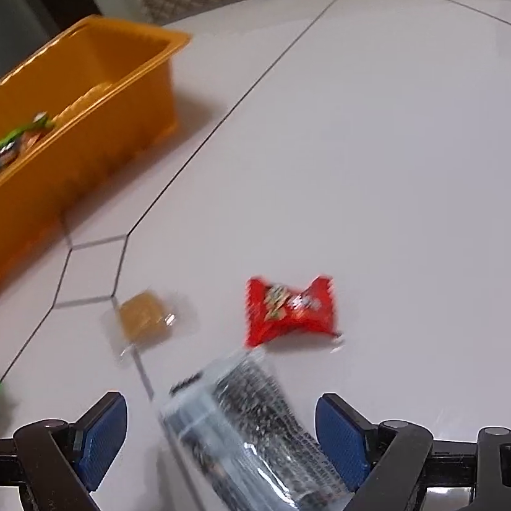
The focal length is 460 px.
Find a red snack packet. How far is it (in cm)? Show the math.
Pixel: (290, 310)
Endpoints: (246, 313), (335, 305)
Span in pixels = sqrt((335 - 246)^2 + (313 - 305)^2) = 89 px
Actual span ≈ 3.8 cm
Distance = focal length * actual span / span in pixels = 460 * 3.8 / 89 = 19.6 cm
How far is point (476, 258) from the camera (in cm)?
18.9
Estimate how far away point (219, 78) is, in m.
0.355
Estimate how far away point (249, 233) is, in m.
0.246
